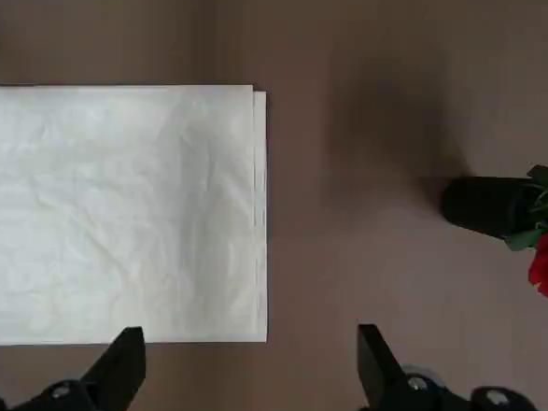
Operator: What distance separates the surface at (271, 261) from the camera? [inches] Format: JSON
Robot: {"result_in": 26.2}
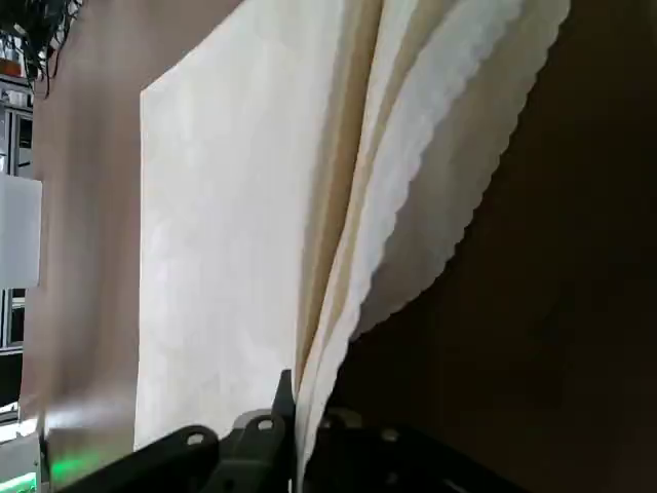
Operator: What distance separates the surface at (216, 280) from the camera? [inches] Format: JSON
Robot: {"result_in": 10.3}
